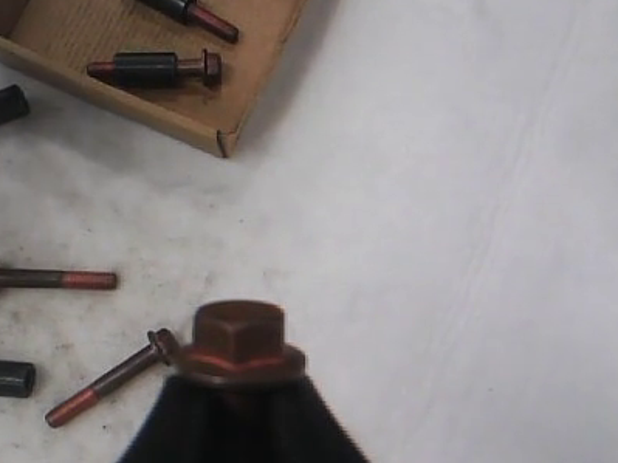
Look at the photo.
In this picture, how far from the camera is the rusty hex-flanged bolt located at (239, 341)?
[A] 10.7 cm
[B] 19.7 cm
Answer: [A]
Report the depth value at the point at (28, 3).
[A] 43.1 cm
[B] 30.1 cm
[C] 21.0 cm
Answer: [A]
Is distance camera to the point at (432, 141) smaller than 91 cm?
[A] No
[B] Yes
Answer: [B]
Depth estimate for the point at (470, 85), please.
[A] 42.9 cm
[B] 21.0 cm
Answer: [A]
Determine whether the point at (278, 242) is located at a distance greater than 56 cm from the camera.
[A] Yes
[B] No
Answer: [B]
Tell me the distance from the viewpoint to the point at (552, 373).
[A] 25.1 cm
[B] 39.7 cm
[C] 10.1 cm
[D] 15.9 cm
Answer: [B]
